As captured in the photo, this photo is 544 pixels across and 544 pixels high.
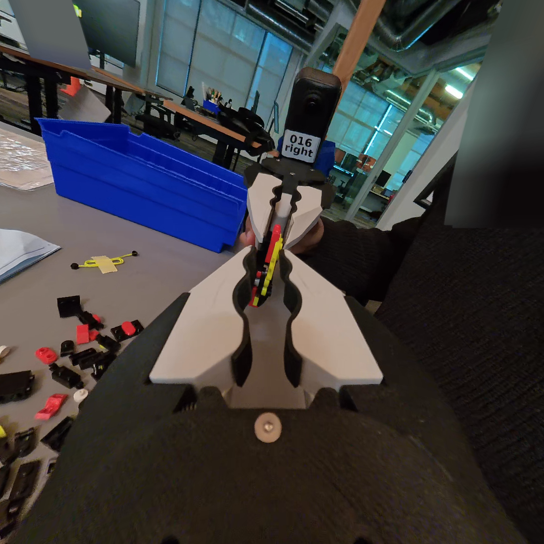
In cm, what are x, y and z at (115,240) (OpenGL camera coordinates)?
(-22.2, 4.5, -32.4)

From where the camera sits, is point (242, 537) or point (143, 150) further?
point (143, 150)

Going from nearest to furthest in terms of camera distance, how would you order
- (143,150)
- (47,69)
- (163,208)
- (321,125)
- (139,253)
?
1. (321,125)
2. (139,253)
3. (163,208)
4. (143,150)
5. (47,69)

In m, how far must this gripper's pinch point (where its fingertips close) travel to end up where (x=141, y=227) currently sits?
0.315

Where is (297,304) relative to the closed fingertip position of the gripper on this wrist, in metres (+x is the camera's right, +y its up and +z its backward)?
(0.011, -0.029, 0.053)

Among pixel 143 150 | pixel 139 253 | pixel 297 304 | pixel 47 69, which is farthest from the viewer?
pixel 47 69

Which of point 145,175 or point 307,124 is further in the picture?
point 145,175

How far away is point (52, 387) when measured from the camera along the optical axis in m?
0.163

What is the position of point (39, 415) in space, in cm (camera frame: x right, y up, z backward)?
(-14.6, -9.0, -14.3)

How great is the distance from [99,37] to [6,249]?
6088mm

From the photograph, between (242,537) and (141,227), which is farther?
(141,227)

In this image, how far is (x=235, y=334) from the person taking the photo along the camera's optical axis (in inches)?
3.02

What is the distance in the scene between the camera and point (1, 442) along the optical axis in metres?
0.129

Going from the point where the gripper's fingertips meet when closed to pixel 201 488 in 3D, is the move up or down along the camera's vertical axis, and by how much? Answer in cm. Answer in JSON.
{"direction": "down", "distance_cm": 5.4}

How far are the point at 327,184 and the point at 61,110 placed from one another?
3.393 metres

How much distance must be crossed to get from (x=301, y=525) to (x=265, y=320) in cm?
27.3

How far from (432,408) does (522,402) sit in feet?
0.556

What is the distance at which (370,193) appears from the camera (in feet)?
15.622

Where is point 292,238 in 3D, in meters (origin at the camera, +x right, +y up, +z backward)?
(0.015, 0.024, -0.163)

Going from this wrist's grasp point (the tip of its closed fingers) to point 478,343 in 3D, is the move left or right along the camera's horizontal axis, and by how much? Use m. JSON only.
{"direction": "right", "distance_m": 0.170}

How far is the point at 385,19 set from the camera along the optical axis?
2846mm

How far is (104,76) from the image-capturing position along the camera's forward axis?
2602 mm

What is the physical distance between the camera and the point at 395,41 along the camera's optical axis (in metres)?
2.951

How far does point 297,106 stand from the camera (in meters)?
0.222

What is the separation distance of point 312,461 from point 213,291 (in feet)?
0.220

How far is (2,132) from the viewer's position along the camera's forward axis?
17.86 inches

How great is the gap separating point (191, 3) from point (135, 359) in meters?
7.578
